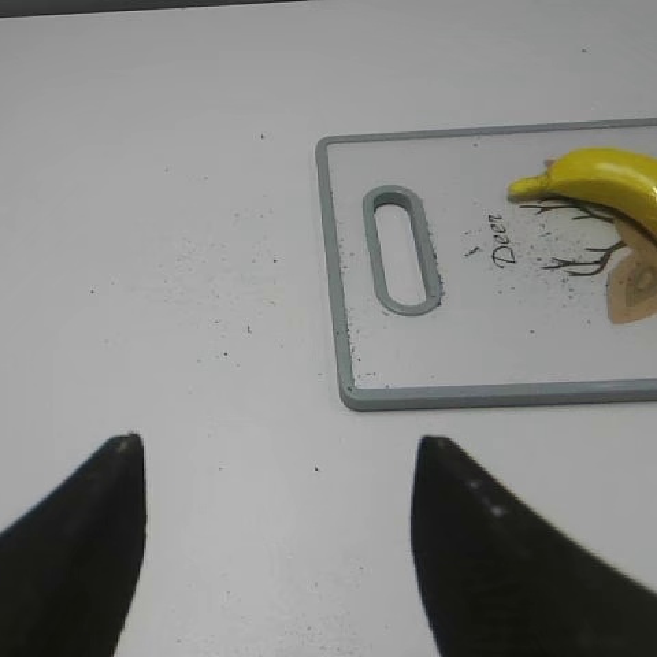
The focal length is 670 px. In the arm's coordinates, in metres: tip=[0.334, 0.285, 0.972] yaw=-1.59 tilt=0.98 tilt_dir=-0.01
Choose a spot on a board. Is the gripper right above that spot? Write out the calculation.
Board: pixel (415, 397)
Going straight down, the gripper lands: below the image
Gap right in the image ≈ 0.076 m
Gap up in the image ≈ 0.131 m
Image right, in the arm's axes = (cos(yaw), sin(yaw)) = (cos(-1.59), sin(-1.59)) = (-0.019, -1.000)
Image up, in the arm's axes = (-sin(yaw), cos(yaw)) = (1.000, -0.019)
Move = gap right × image right + gap up × image up = 0.076 × (-0.019, -1.000) + 0.131 × (1.000, -0.019) = (0.130, -0.078) m
Goal = tip + move = (0.334, 0.285) + (0.130, -0.078) = (0.464, 0.207) m
Length of the move = √(0.130² + (-0.078)²) = 0.152 m
Lined up (within 0.02 m)? 0.152 ≥ 0.02, so no
